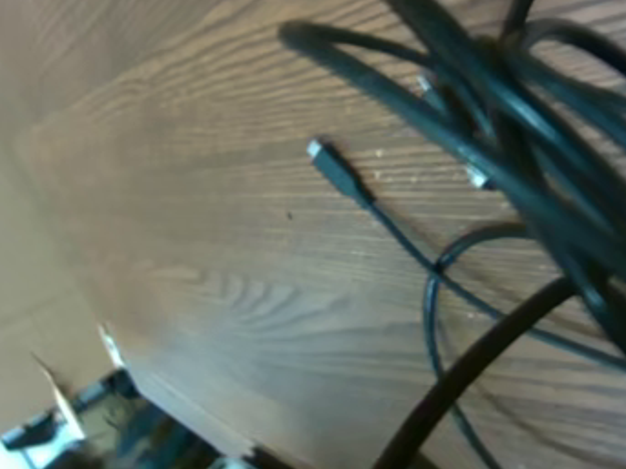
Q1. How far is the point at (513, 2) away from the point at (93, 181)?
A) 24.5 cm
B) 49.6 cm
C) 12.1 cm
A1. B) 49.6 cm

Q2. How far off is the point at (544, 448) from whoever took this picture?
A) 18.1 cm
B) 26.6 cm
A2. B) 26.6 cm

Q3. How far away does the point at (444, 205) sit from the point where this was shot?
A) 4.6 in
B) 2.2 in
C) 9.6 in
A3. C) 9.6 in

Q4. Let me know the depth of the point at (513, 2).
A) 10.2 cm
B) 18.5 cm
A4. B) 18.5 cm

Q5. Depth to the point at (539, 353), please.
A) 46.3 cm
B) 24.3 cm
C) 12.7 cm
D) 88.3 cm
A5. B) 24.3 cm

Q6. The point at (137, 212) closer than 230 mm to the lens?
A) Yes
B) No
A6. B) No

